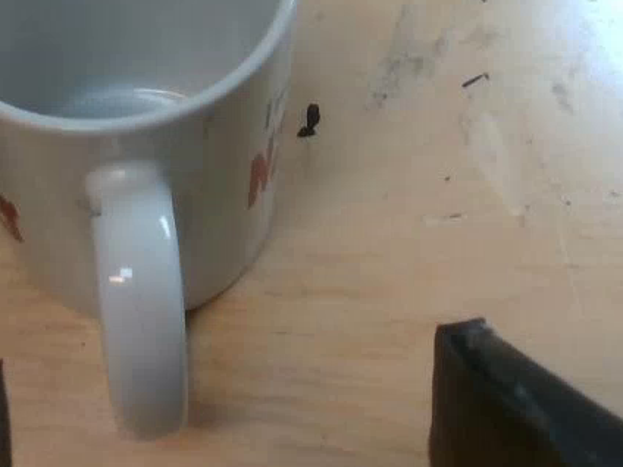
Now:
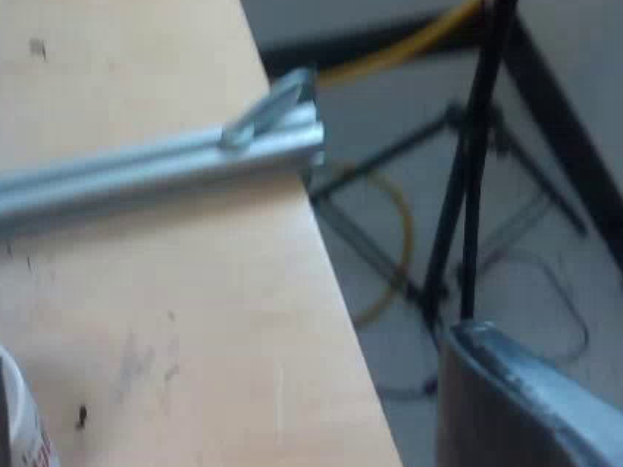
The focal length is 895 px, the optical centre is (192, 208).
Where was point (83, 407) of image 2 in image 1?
[314, 107]
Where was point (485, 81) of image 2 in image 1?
out of view
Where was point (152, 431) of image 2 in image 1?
[435, 163]
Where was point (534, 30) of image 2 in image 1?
out of view
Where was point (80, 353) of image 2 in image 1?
[313, 25]
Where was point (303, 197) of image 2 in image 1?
out of view
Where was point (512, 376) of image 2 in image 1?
on the gripper
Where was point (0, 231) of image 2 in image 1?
out of view
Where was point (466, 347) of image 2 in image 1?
on the gripper
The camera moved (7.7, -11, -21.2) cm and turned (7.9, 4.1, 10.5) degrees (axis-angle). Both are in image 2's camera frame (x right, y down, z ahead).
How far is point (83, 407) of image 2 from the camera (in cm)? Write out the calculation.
Match in image 1: (314, 107)
Lens distortion: small
Without the rotation = (314, 107) rotated by (-7.9, -4.1, -10.5) degrees = (240, 216)
Disparity in y = 216 - 407 = -191 px
Pixels from centre = 216 - 208 = 8 px
Depth = (focal length * move down - pixels from centre * move ahead) / disparity = (895 * (-11) - 8 * (-21.2)) / (-191) = (-9845 - (-169.6)) / (-191) = -9675.4 / (-191) = 50.7 cm
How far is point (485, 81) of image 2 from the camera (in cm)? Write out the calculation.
Match in image 1: out of view, so can't triangulate
Estimated depth: about 99.2 cm
